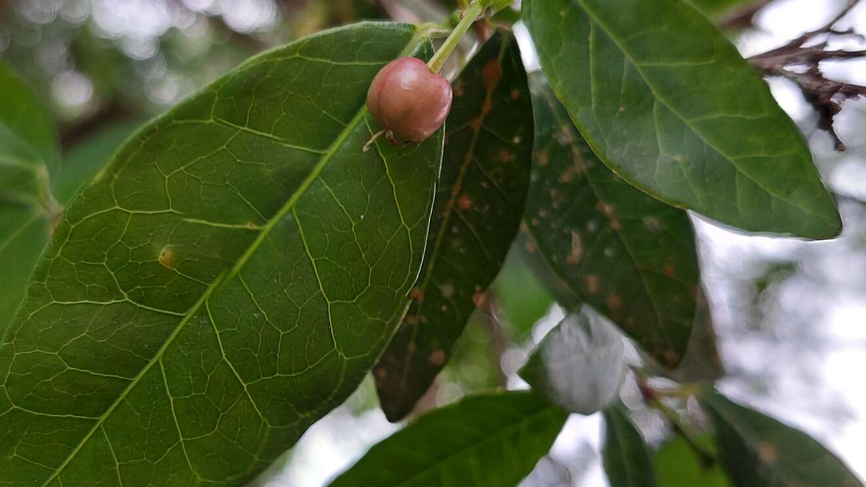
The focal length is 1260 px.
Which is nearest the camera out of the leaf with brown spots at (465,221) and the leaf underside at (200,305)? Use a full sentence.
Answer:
Between the leaf with brown spots at (465,221) and the leaf underside at (200,305), the one that comes first in depth is the leaf underside.
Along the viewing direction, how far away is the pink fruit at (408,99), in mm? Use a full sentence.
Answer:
The distance from the camera to the pink fruit at (408,99) is 124 millimetres.
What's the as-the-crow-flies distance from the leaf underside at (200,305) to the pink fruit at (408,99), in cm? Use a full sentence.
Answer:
distance from the leaf underside at (200,305) to the pink fruit at (408,99) is roughly 3.0 centimetres
